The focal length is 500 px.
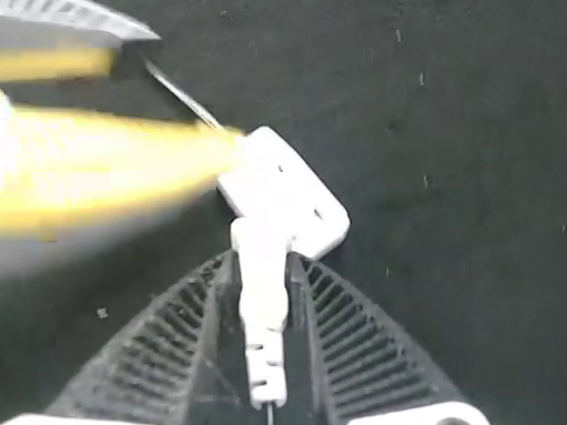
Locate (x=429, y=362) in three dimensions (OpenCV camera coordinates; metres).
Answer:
(0.026, 0.027, 0.090)

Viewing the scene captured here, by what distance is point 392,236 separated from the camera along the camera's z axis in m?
0.196

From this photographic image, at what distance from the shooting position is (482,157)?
0.675 feet

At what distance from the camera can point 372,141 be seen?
0.673 ft

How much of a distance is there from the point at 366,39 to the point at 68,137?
0.515 feet

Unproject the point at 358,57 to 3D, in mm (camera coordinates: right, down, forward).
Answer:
(32, -67, 214)

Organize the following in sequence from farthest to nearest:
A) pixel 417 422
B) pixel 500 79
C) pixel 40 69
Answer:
pixel 500 79
pixel 40 69
pixel 417 422

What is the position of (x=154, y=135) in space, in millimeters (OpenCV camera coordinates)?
(-27, -16, 106)

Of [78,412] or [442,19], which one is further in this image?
[442,19]

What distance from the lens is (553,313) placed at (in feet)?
0.629

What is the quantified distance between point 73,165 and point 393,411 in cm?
6.8

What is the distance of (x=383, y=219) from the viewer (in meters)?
0.198

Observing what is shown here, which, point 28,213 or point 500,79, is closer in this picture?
point 28,213

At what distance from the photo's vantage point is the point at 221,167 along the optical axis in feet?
0.374

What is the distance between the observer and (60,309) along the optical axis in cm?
18.7

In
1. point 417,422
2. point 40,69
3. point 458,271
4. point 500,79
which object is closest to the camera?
point 417,422

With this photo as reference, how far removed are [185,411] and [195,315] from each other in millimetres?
25

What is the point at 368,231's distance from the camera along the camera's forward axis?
19.7 cm

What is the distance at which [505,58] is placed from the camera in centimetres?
21.7

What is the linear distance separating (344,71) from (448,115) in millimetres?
48

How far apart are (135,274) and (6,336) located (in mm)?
49

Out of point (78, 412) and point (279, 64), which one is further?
point (279, 64)

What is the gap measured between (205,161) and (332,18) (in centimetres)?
13.5
